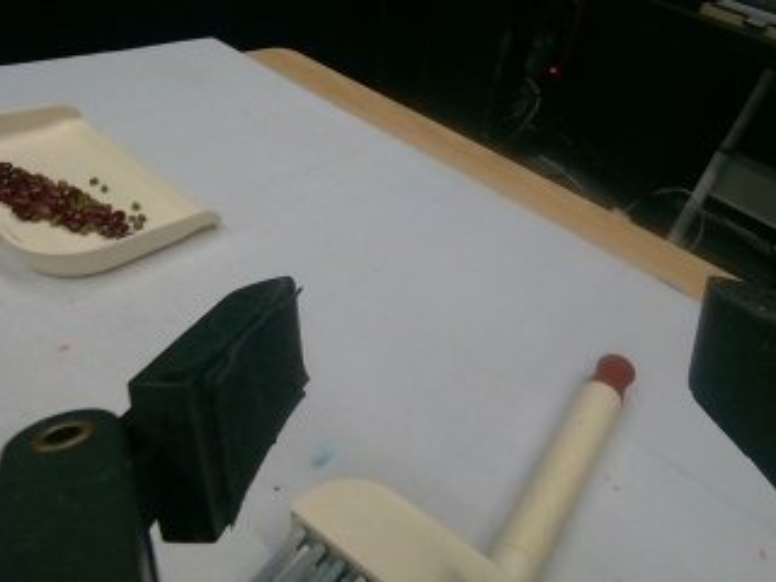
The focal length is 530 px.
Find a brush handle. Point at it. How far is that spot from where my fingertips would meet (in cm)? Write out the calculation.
Where the fingertips would meet: pixel (496, 321), depth ≈ 11.2 cm
Brush handle: pixel (532, 529), depth ≈ 21.4 cm
Ahead = object depth - fingertip depth = 21.4 - 11.2 = 10.2 cm
Right of the fingertips ≈ 2.3 cm
Down from the fingertips ≈ 9.1 cm
Total distance = √(ahead² + right² + down²) = √(10.2² + 2.3² + 9.1²) = 13.9 cm
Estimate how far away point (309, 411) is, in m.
0.254
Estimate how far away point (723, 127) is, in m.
1.495
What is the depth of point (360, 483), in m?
0.207
